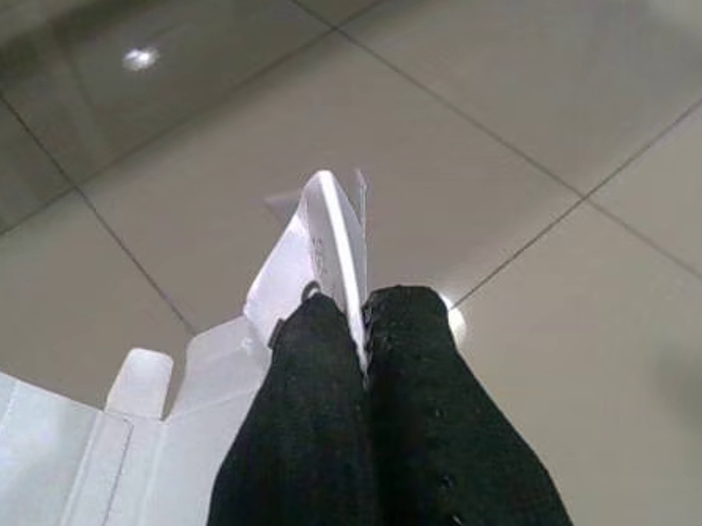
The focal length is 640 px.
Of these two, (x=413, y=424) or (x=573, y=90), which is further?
(x=573, y=90)

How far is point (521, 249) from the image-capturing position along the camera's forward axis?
907 millimetres

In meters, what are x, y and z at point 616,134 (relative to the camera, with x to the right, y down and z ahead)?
(0.400, -0.194, 1.003)

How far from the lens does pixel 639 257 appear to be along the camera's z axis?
898 millimetres

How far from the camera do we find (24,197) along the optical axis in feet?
3.178

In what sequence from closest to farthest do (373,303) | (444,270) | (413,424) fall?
1. (413,424)
2. (373,303)
3. (444,270)

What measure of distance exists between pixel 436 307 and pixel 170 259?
85.4 centimetres

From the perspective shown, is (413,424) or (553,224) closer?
(413,424)

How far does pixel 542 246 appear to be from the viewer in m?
0.907

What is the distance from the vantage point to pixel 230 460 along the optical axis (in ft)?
0.209

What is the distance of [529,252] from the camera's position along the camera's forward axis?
2.963 ft

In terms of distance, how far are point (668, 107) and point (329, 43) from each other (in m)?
0.555

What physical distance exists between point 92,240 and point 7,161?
24.1 cm

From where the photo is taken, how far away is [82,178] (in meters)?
0.987

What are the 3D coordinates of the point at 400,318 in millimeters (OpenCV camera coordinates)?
(6, 7, 86)

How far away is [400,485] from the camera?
0.202ft

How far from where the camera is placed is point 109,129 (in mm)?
1040

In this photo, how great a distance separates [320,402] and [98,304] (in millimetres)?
875

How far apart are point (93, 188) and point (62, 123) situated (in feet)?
0.553

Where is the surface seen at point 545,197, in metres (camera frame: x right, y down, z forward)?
(0.278, -0.093, 0.947)

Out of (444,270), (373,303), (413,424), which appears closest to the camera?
(413,424)

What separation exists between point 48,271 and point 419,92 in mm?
640

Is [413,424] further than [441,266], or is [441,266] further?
[441,266]
